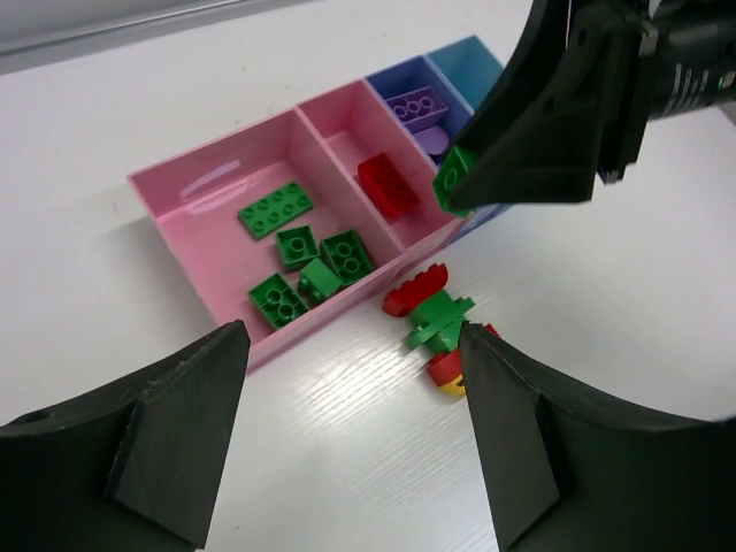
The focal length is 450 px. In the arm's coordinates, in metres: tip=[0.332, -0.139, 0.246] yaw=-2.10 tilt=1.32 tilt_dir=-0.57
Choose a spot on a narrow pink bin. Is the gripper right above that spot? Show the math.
Narrow pink bin: pixel (313, 144)
Going straight down, the gripper lands at: (309, 425)
Gap right in the picture ≈ -0.012 m
Gap up in the picture ≈ 0.223 m
Picture right, in the arm's axes = (cos(yaw), sin(yaw)) = (cos(-2.10), sin(-2.10)) = (-0.505, -0.863)
Picture up, in the arm's axes = (-sin(yaw), cos(yaw)) = (0.863, -0.505)
Move = gap right × picture right + gap up × picture up = -0.012 × (-0.505, -0.863) + 0.223 × (0.863, -0.505) = (0.199, -0.102) m
Target = tip + move = (0.332, -0.139) + (0.199, -0.102) = (0.531, -0.241) m
Length of the move = √(0.199² + (-0.102)²) = 0.224 m
Lined up (within 0.02 m)? 0.224 ≥ 0.02, so no
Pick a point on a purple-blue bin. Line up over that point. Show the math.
Purple-blue bin: pixel (418, 108)
Going straight down, the gripper lands at: (309, 425)
Gap right in the picture ≈ 0.085 m
Gap up in the picture ≈ 0.288 m
Picture right, in the arm's axes = (cos(yaw), sin(yaw)) = (cos(-2.10), sin(-2.10)) = (-0.505, -0.863)
Picture up, in the arm's axes = (-sin(yaw), cos(yaw)) = (0.863, -0.505)
Move = gap right × picture right + gap up × picture up = 0.085 × (-0.505, -0.863) + 0.288 × (0.863, -0.505) = (0.206, -0.219) m
Target = tip + move = (0.332, -0.139) + (0.206, -0.219) = (0.538, -0.358) m
Length of the move = √(0.206² + (-0.219)²) = 0.301 m
Lined up to begin with (within 0.02 m)? 0.301 ≥ 0.02, so no
